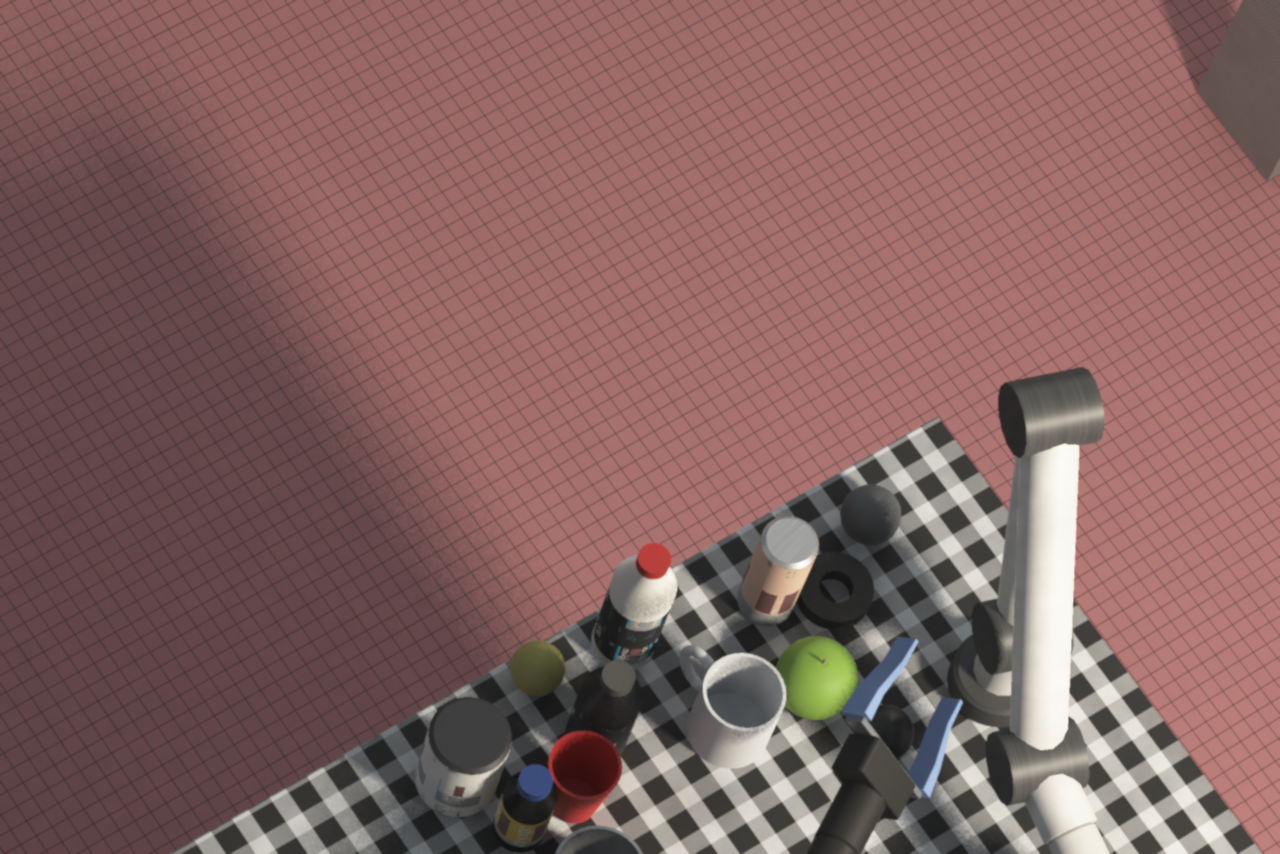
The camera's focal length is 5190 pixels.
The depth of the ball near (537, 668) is 4.68m.
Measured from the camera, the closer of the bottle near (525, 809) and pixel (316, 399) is the bottle near (525, 809).
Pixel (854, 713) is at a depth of 4.43m.
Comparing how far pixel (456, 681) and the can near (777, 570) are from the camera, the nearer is the can near (777, 570).
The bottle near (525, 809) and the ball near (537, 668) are 0.16m apart.
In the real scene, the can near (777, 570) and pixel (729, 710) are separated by 0.15m, point to point.
